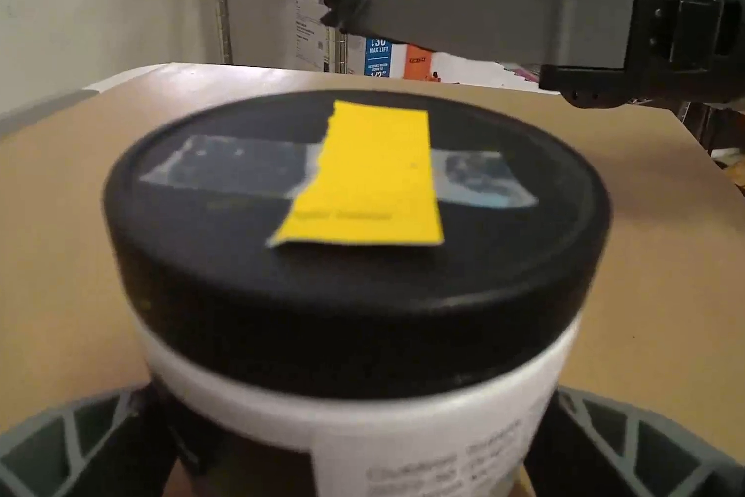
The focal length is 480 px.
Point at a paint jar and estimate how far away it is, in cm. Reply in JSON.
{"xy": [358, 393], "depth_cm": 5.3}
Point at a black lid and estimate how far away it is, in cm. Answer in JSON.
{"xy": [306, 319], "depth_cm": 4.8}
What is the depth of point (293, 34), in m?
1.009
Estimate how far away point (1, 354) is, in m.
0.139
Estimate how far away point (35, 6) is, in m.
0.749
